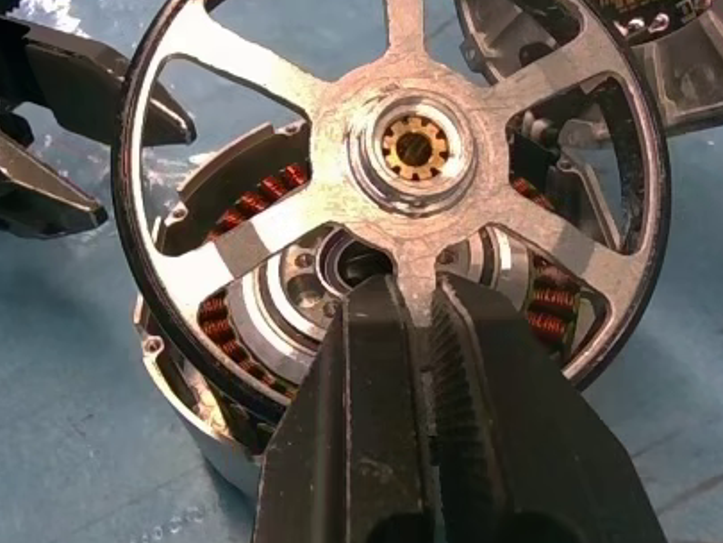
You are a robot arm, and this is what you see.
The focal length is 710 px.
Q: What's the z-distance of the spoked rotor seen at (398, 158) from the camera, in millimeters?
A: Around 98 millimeters.
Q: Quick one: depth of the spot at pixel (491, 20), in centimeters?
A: Its depth is about 15.1 centimeters.
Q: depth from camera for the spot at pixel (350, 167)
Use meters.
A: Roughly 0.098 meters from the viewpoint.
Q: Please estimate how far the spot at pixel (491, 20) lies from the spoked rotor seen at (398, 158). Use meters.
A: Looks like 0.070 meters.
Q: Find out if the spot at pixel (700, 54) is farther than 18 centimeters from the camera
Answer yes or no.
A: No
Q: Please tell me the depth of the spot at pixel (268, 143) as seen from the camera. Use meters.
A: The spot at pixel (268, 143) sits about 0.156 meters away.
